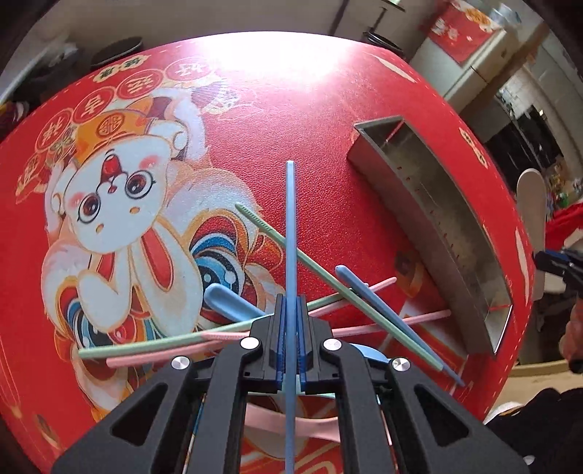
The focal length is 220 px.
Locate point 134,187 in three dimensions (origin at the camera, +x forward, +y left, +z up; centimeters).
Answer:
(15.1, 13.0, 4.6)

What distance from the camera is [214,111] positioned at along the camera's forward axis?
0.20 m

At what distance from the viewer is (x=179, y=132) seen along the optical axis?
17.8 cm

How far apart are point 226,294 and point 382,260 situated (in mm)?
131

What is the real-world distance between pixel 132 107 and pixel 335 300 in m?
0.29

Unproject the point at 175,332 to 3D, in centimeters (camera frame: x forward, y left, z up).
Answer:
(12.8, 7.6, -6.0)

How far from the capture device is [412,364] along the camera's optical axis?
0.207 ft

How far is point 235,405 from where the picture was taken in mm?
52

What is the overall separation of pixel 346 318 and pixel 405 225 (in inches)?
4.15

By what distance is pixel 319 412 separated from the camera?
0.427 feet

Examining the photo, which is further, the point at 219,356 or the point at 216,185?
the point at 216,185

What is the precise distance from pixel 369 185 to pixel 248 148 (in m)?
0.12

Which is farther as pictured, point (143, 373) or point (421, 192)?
point (421, 192)

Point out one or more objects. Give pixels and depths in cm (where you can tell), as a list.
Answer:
- long steel tray (368,160): 19.1 cm
- pink spoon (313,427): 11.1 cm
- blue spoon (226,302): 13.3 cm
- red tablecloth (291,120): 21.4 cm
- blue chopstick (290,233): 13.1 cm
- white spoon (530,218)

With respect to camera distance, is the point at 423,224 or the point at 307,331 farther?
the point at 423,224

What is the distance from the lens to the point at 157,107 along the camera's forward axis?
18.2 cm

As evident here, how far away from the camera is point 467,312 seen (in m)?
0.16

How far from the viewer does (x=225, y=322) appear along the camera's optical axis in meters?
0.14
